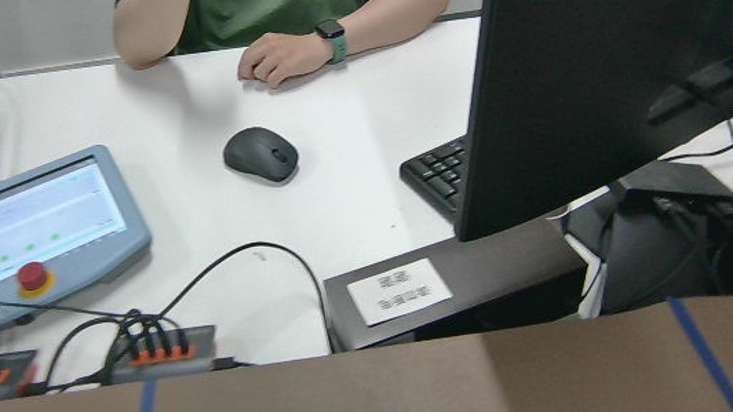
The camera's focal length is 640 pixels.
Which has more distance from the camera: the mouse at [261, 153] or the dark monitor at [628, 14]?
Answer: The farther one is the mouse.
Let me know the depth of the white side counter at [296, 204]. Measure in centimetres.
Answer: Somewhere near 76.0 centimetres.
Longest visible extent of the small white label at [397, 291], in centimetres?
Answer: Best guess, 8.0 centimetres.
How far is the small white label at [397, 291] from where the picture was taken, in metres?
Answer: Its depth is about 0.559 metres.
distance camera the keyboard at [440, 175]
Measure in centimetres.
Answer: Depth: 74.8 centimetres.
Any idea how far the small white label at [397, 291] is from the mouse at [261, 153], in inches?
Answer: That's roughly 12.0 inches.
